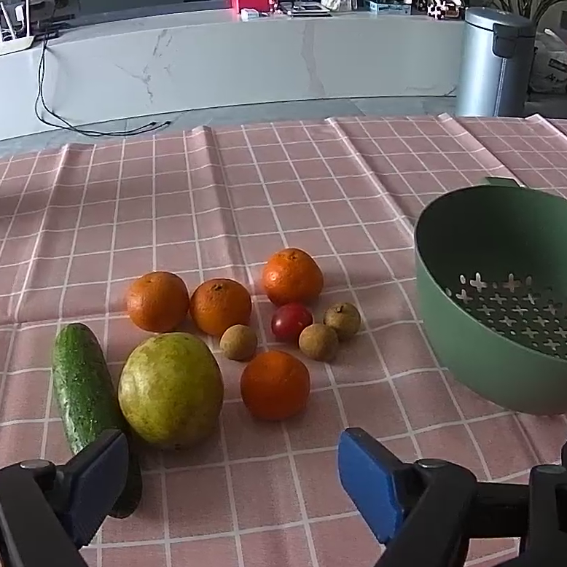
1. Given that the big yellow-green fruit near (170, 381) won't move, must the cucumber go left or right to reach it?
Right
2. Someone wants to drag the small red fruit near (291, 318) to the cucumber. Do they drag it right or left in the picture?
Left
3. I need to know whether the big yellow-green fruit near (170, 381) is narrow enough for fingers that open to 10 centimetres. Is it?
Yes
